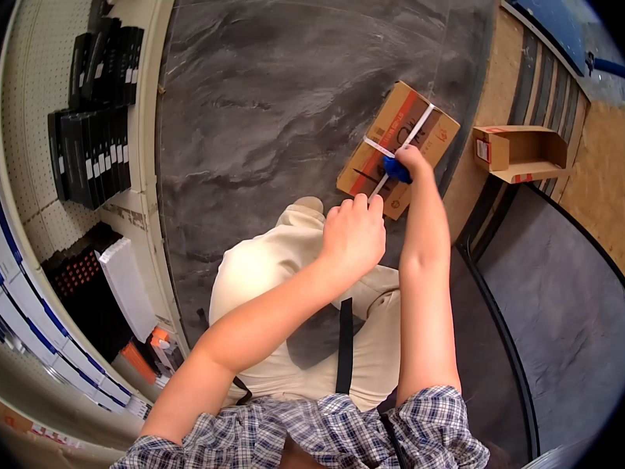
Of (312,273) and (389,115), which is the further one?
(389,115)

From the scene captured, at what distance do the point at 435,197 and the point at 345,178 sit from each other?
11.69 inches

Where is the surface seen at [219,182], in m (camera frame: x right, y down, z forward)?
(-0.305, -0.169, 0.729)

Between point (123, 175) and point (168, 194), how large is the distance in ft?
0.703

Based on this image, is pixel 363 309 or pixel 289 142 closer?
pixel 363 309

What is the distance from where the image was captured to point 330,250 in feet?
0.954

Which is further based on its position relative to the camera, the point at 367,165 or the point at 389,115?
the point at 367,165

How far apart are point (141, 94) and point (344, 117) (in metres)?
0.606

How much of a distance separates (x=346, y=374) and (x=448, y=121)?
64.8 cm

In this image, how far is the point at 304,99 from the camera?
1.883 ft

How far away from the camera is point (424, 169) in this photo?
42.2cm

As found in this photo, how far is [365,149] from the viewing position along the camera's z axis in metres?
0.571

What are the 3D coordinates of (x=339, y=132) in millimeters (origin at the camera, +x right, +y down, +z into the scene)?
(77, -279, 616)

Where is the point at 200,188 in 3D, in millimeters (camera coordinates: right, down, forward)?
(-383, -156, 745)

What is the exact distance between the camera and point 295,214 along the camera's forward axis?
2.288ft

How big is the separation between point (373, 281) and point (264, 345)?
37.2cm

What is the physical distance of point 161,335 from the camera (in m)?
1.111

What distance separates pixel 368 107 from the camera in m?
0.571

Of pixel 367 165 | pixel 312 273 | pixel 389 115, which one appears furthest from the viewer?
pixel 367 165

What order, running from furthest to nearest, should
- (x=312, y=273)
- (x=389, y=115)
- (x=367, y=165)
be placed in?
(x=367, y=165), (x=389, y=115), (x=312, y=273)

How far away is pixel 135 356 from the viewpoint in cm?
104.9

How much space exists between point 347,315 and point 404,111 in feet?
1.711

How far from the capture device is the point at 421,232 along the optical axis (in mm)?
349
